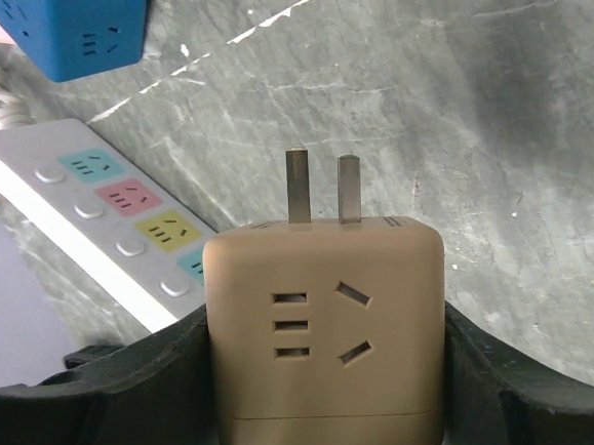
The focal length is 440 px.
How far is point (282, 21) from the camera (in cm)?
22.8
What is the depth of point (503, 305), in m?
0.233
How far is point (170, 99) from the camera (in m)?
0.297
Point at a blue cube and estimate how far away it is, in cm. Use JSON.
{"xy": [75, 36], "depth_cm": 24.2}
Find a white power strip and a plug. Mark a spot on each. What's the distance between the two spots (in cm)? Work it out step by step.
White power strip: pixel (85, 214), depth ≈ 29.1 cm
Plug: pixel (322, 287), depth ≈ 9.9 cm
Offset in the image plane ≈ 17.4 cm
Depth offset = 29.1 − 9.9 = 19.2 cm
Straight-line distance = √(offset in the image plane² + depth offset²) = √(17.4² + 19.2²) = 25.9 cm
